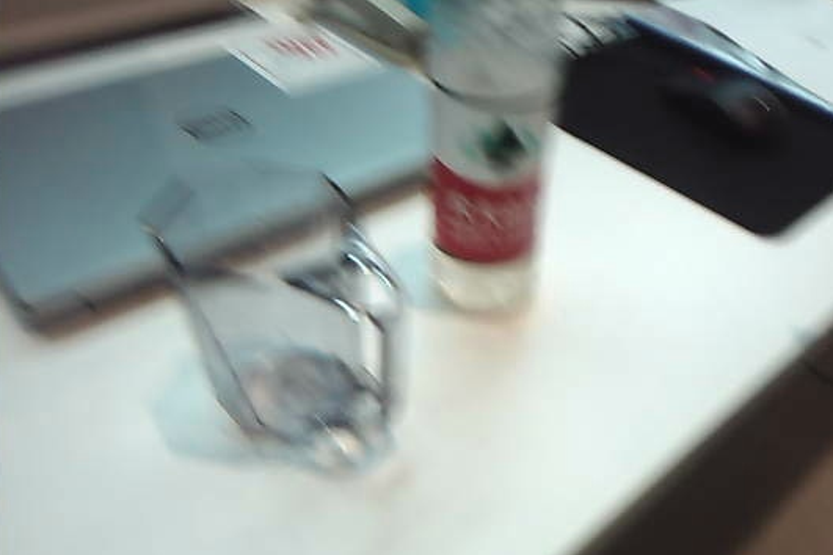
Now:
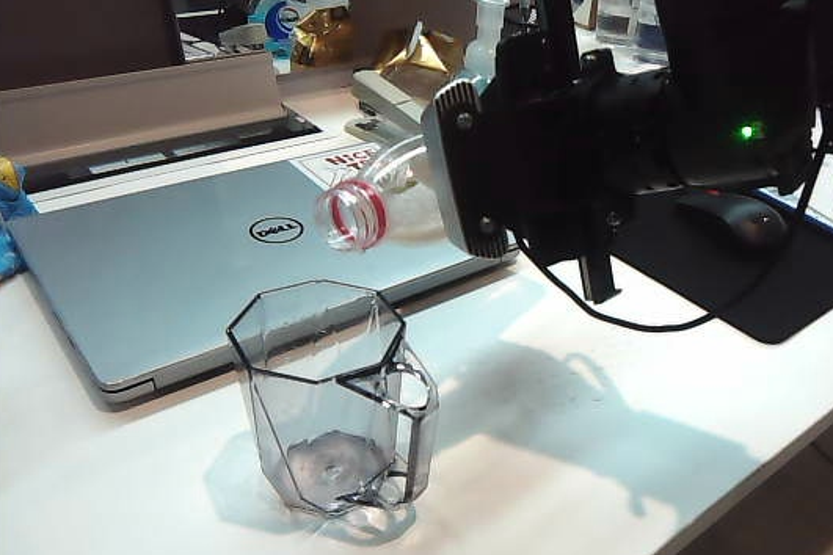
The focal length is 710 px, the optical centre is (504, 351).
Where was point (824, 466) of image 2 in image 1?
[812, 380]
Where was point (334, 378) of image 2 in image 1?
[285, 281]
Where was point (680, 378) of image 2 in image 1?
[678, 282]
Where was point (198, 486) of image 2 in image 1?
[142, 415]
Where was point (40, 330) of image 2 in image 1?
out of view
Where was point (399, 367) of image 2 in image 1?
[358, 267]
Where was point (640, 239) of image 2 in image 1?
[630, 134]
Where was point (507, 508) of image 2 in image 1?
[493, 427]
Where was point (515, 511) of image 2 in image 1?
[502, 430]
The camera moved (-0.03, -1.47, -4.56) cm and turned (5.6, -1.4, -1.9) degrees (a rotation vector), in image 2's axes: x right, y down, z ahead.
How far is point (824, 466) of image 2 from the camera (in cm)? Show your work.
In image 1: (812, 380)
Lens distortion: small
With the camera's turn undone = (812, 380) rotated by (-5.6, 1.4, 1.9) degrees = (834, 461)
Shift in x = 834 - 824 = 10 px
Pixels from centre = 834 - 504 = 330 px
Depth = (focal length · move right - pixels from centre · move ahead) / shift = (710 · (-0.03) - 330 · (-4.56)) / 10 = (-21.3 - (-1504.8)) / 10 = 1483.5 / 10 = 148.3 cm
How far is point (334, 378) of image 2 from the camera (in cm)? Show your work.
In image 1: (285, 281)
Lens distortion: small
With the camera's turn undone = (285, 281) rotated by (-5.6, 1.4, 1.9) degrees = (306, 344)
Shift in y = 344 - 378 = -34 px
Pixels from centre = 344 - 351 = -7 px
Depth = (focal length · move down - pixels from centre · move ahead) / shift = (710 · (-1.47) - (-7) · (-4.56)) / (-34) = (-1043.7 - 31.92) / (-34) = -1075.62 / (-34) = 31.6 cm
